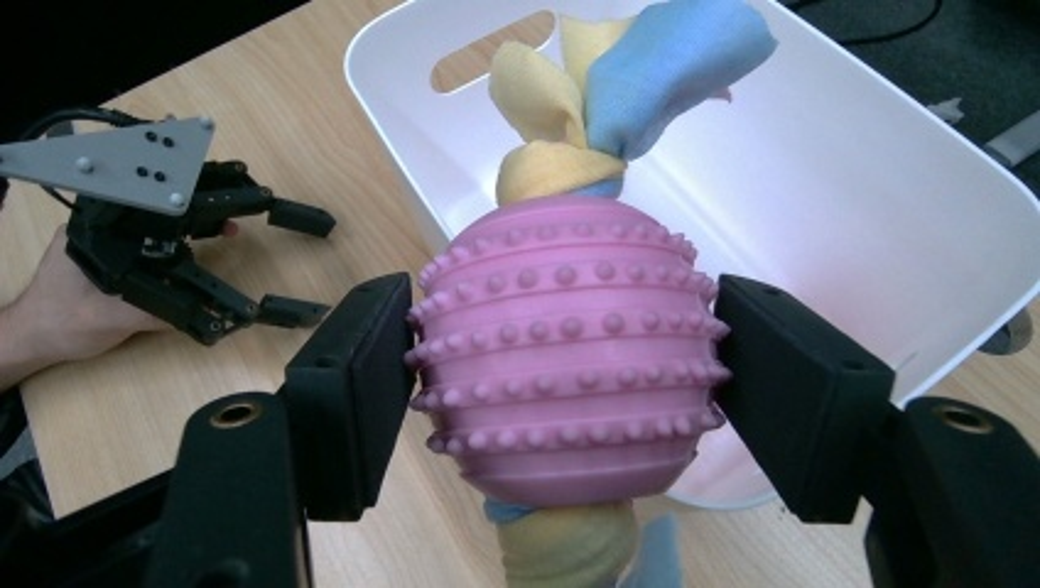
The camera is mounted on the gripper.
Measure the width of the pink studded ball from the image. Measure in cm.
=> 5 cm, roughly.
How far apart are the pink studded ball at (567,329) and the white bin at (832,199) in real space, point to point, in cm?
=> About 24 cm, straight-line.
